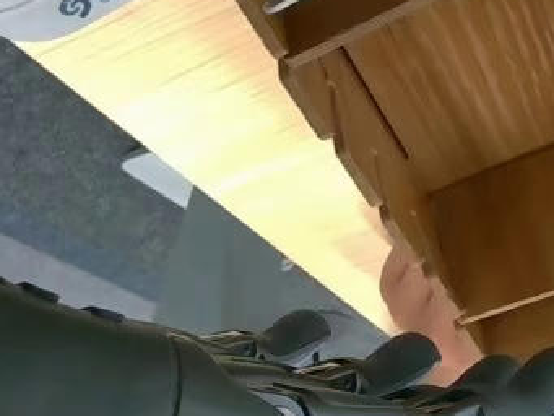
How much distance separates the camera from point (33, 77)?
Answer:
1.325 m
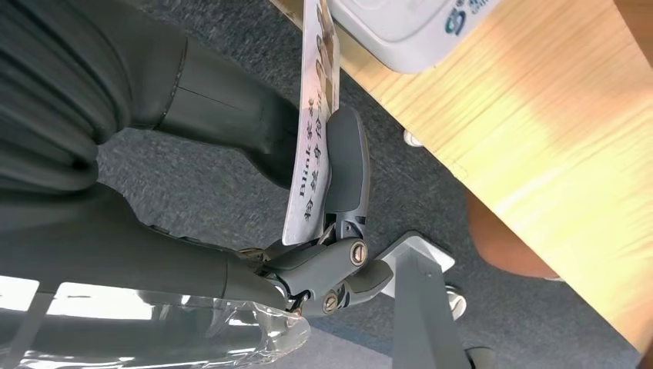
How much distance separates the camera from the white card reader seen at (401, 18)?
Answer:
0.134 m
